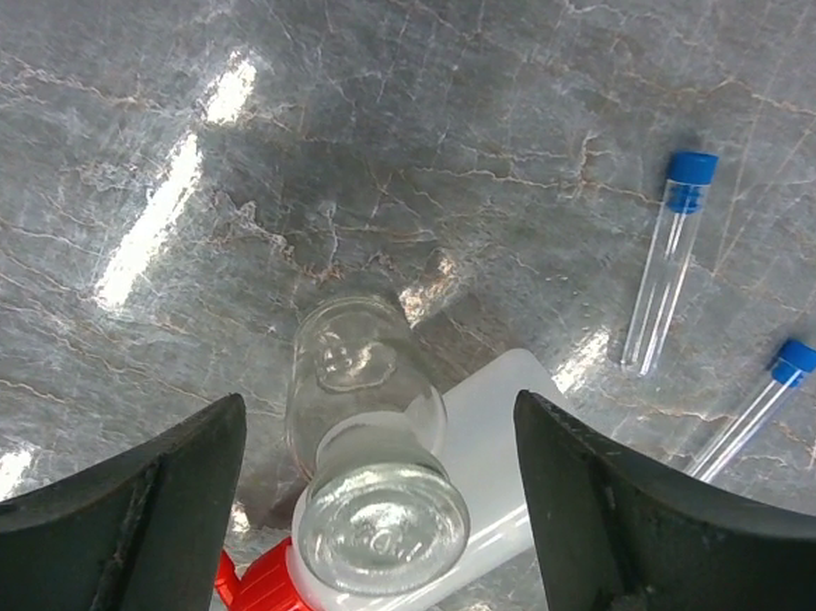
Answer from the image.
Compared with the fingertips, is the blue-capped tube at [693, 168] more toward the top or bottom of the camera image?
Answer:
top
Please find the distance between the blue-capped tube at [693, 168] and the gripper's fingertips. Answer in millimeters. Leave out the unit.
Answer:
127
